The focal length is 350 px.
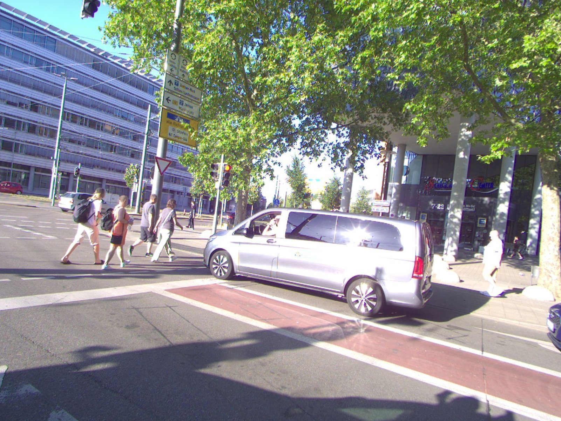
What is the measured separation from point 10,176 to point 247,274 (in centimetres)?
5807

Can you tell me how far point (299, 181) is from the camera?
123 ft

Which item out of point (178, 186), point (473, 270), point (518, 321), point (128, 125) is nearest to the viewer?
point (518, 321)

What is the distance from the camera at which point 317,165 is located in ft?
58.7

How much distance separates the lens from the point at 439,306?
8352mm

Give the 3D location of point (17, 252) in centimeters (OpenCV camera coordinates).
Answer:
(-635, 96, 806)

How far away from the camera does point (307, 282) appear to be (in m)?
7.07

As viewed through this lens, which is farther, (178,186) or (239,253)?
(178,186)

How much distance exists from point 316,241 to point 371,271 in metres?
1.24

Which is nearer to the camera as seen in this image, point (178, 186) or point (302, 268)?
point (302, 268)

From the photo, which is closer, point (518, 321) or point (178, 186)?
point (518, 321)

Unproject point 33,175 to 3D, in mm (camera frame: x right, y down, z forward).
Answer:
(-39158, -5265, 53176)

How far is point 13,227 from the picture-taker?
12631 millimetres

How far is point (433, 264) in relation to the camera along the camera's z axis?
6767 millimetres

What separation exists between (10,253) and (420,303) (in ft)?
28.8

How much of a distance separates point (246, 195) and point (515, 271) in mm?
15777

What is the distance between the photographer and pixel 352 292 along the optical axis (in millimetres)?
6629

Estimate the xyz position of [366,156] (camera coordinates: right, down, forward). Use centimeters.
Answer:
(559, -334, 2289)

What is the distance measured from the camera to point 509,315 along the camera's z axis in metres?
8.04

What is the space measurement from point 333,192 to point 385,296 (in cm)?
3921

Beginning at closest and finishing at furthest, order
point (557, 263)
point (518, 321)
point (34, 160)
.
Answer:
1. point (518, 321)
2. point (557, 263)
3. point (34, 160)

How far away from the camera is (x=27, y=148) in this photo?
51.9m

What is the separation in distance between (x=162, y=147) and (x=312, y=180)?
128 ft
